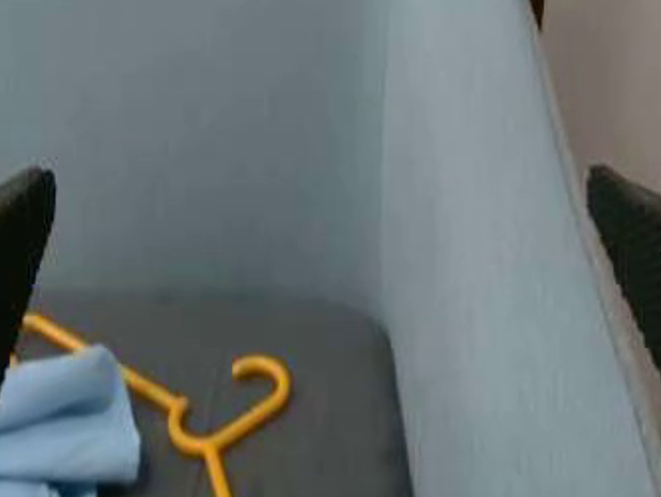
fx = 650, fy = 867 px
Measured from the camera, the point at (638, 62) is 87.5 centimeters away.
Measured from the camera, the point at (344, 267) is 76.6 centimeters away.
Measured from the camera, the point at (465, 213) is 43.7 centimeters away.
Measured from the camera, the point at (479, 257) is 41.4 centimeters away.
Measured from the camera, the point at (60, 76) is 69.2 centimeters away.
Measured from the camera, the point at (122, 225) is 74.9 centimeters away.
